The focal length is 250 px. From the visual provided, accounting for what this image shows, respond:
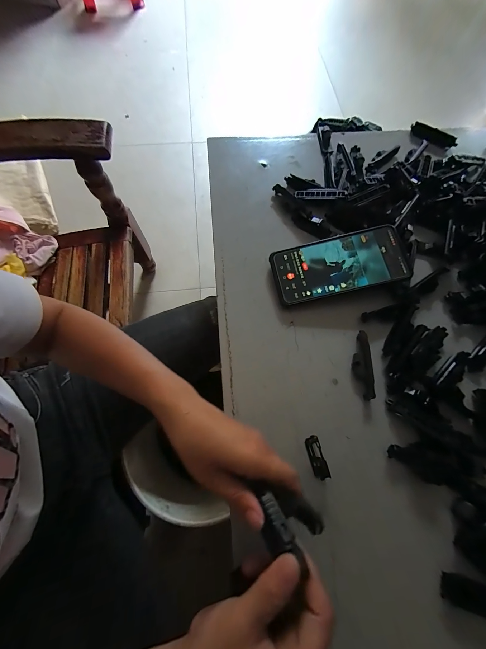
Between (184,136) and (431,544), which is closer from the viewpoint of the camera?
(431,544)

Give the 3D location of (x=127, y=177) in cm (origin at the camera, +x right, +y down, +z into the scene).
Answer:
(-56.2, -71.5, 122.0)

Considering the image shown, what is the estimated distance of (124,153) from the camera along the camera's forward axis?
123.3 cm

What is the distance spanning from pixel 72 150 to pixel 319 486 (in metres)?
0.676

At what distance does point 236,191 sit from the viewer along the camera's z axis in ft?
1.338

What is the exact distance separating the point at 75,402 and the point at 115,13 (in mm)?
2765

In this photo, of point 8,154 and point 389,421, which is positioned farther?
point 8,154

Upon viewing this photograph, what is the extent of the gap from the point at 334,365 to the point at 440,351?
0.130 meters

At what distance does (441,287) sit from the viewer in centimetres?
34.7

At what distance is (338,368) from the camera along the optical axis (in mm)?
313

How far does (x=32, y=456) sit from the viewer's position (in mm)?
281

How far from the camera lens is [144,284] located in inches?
37.31

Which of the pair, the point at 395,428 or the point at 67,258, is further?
the point at 67,258

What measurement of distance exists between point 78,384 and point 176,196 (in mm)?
1133

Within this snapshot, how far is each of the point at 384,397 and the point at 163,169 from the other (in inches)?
56.20

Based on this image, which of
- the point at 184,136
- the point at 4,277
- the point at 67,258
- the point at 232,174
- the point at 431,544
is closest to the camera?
the point at 4,277

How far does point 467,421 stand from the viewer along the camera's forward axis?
0.955ft

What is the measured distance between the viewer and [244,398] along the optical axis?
0.299m

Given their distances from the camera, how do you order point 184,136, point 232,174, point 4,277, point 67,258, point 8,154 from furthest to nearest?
point 184,136 > point 67,258 > point 8,154 > point 232,174 > point 4,277

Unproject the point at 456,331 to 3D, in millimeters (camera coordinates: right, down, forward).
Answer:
(277, 9, 332)

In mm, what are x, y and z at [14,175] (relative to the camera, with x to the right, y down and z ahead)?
(-1049, -682, 1142)

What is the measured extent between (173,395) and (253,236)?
25.7 centimetres

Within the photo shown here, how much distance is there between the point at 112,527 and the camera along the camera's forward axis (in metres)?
0.376
